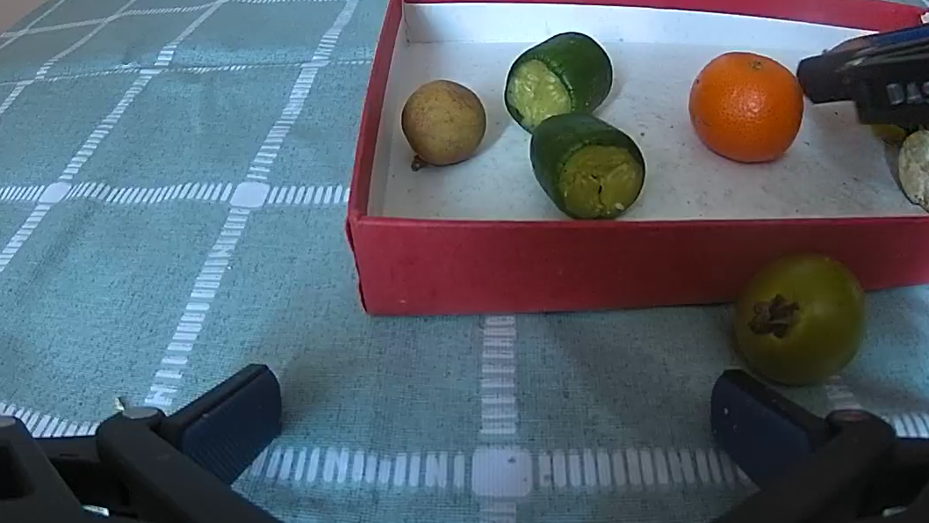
Would a block dropped immediately to the image-right of the green round fruit near x=801, y=318 crowd the space between the green round fruit near x=801, y=318 and the small brown fruit near x=442, y=123?
A: yes
B: no
B
With y measured upward from the image's bottom edge, which of the small brown fruit near x=442, y=123 or the green round fruit near x=801, y=318 comes first when sorting by y descending?
A: the green round fruit
B: the small brown fruit
B
To keep a tool well away from the green round fruit near x=801, y=318, on which side of the small brown fruit near x=442, y=123 should it wait, left or right in the image?
A: left
B: right
A
If a gradient fades the image to black at its bottom edge, which of the green round fruit near x=801, y=318 or the small brown fruit near x=442, y=123 would be dimmed more?
A: the green round fruit
B: the small brown fruit
A
Assuming they are the same real size, which would fill more of this camera's frame, the green round fruit near x=801, y=318 or the small brown fruit near x=442, y=123?
A: the green round fruit
B: the small brown fruit
A
If someone said the small brown fruit near x=442, y=123 is nearer the camera than the green round fruit near x=801, y=318, would they be right or wrong?
A: wrong
B: right
A
